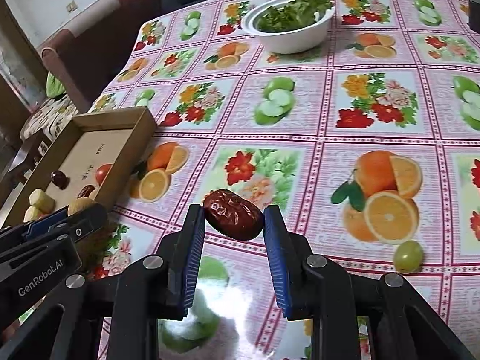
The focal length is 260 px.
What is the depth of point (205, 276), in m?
0.196
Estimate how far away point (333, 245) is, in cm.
17.8
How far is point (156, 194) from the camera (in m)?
0.280
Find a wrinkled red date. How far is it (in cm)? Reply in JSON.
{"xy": [234, 220], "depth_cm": 11.1}
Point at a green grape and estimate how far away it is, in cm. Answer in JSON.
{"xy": [408, 256], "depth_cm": 13.3}
